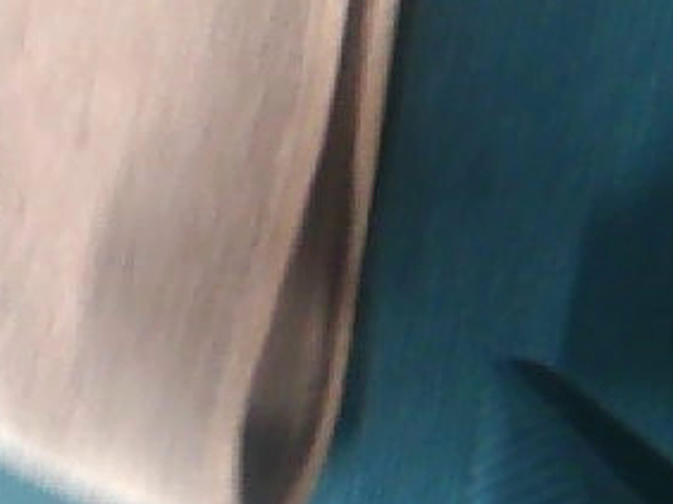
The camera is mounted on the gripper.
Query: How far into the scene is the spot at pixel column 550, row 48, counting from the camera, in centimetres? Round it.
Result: About 13 centimetres from the camera.
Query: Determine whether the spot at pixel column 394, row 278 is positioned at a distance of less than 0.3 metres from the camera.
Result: yes
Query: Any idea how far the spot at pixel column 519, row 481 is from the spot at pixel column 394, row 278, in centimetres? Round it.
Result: Just about 4 centimetres.
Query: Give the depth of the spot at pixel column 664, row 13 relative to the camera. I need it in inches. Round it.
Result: 5 inches or so.
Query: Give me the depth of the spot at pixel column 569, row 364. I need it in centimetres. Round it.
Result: About 14 centimetres from the camera.
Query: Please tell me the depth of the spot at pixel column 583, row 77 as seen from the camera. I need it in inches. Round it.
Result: The depth is 5 inches.
